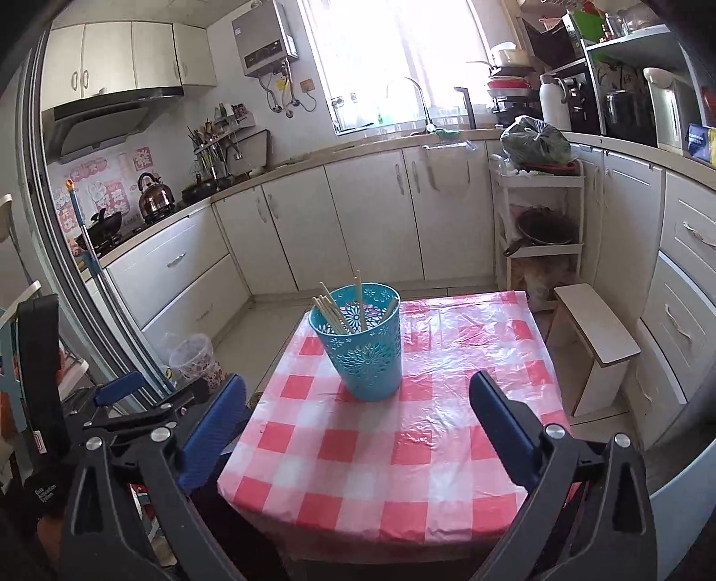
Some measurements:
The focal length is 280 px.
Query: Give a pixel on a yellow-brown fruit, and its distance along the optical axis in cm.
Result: not in view
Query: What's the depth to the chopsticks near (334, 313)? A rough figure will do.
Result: roughly 43 cm
